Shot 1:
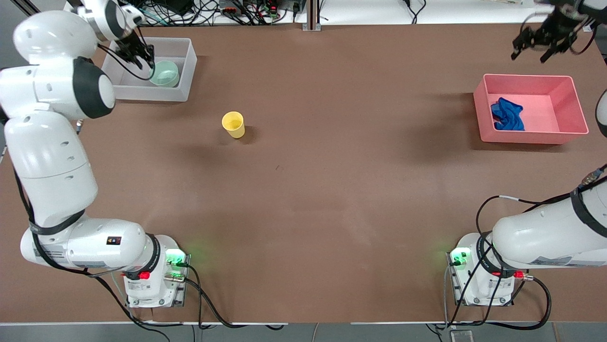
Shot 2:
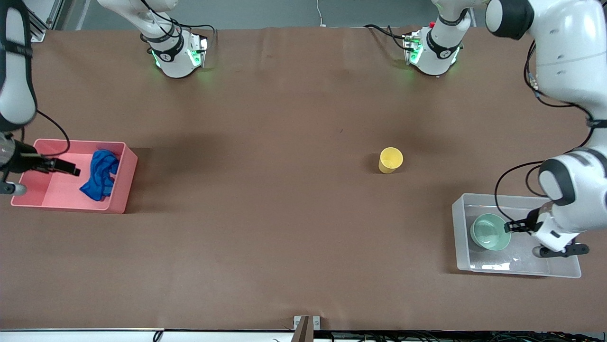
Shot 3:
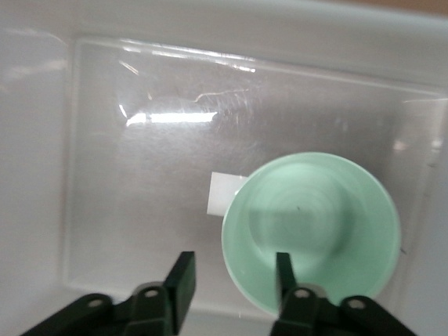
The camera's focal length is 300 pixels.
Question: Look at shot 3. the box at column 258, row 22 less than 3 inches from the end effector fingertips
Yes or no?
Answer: no

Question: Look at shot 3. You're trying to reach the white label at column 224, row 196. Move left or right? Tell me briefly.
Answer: Hmm, left.

